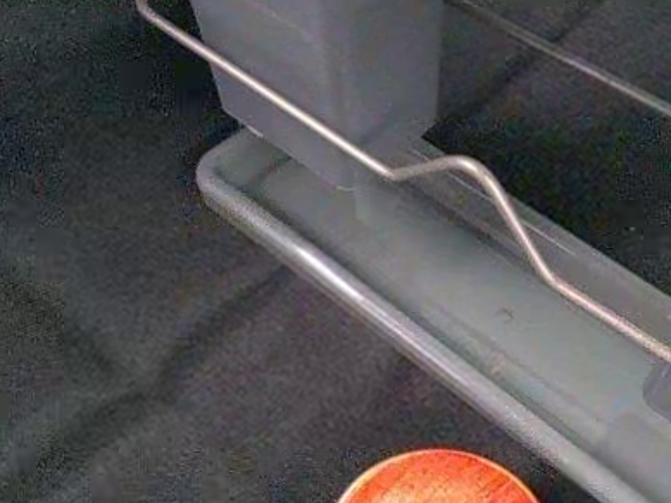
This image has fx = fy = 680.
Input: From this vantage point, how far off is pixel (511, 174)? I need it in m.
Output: 0.26 metres
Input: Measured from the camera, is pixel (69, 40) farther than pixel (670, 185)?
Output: yes
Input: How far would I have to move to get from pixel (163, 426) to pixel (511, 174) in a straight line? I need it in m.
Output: 0.16 metres
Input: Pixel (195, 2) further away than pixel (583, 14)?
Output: no
